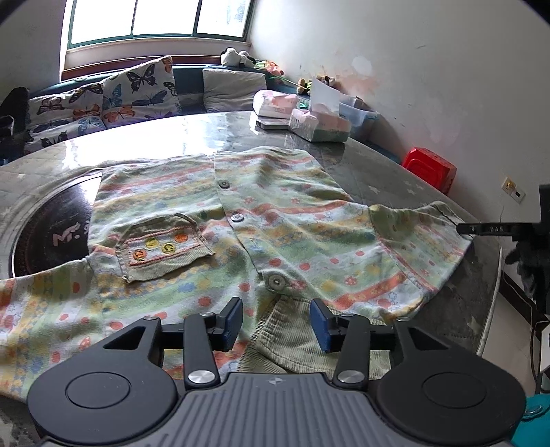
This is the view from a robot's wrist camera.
Q1. ok so the patterned knit cardigan at 247,220 and the round table at 192,134, which one is further away from the camera in this shot
Use a full sentence.
A1. When the patterned knit cardigan at 247,220 and the round table at 192,134 are compared by camera distance, the farther is the round table.

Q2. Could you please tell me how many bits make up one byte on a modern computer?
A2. Eight bits

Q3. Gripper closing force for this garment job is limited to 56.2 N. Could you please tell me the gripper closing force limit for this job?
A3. 56.2 N

Q4. I'd like to know the distance between the round table at 192,134 and the point at 470,266. Use a full sentence.
A4. From the round table at 192,134 to the point at 470,266 it is 52.5 cm.

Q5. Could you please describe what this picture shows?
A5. A patterned, buttoned garment lies spread out on a dark tabletop, with black gripper jaws in the foreground and cushions, a window and a few small items in the background.

Q6. Looking at this photo, what's the depth of the point at 292,340? Use a full sentence.
A6. The camera is separated from the point at 292,340 by 16.3 cm.

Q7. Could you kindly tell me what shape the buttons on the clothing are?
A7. Round

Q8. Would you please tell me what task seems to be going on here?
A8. Handling or folding a garment

Q9. Distance from camera: which is greater, the point at 452,260 or the chest pocket at 161,247? Use a full sentence.
A9. Seen from the camera, of the point at 452,260 and the chest pocket at 161,247 the further one is the point at 452,260.

